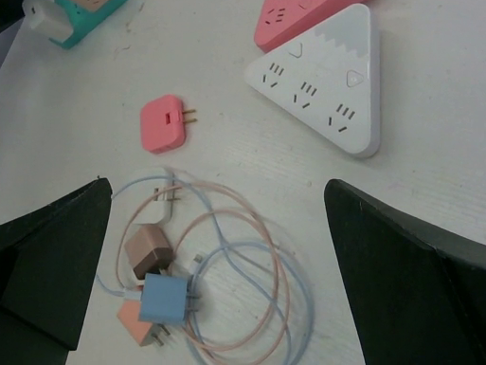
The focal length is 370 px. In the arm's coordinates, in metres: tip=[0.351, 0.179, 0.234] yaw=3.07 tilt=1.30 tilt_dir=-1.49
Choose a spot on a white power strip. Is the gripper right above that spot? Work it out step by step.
White power strip: pixel (321, 76)
Spot straight below the gripper: (338, 245)
Error right in the image ≈ 0.011 m (measured parallel to the ground, though from here the point appears left of the landing spot)
Error up in the image ≈ 0.144 m
Image right, in the arm's axes = (cos(yaw), sin(yaw)) = (cos(3.07), sin(3.07)) = (-0.997, 0.072)
Image up, in the arm's axes = (-sin(yaw), cos(yaw)) = (-0.072, -0.997)
Move = error right · image right + error up · image up = 0.011 · (-0.997, 0.072) + 0.144 · (-0.072, -0.997) = (-0.021, -0.143) m
Goal = tip + move = (0.351, 0.179) + (-0.021, -0.143) = (0.330, 0.036) m
Distance to move = √((-0.021)² + (-0.143)²) = 0.145 m
Lined up (within 0.02 m)? 0.145 ≥ 0.02, so no
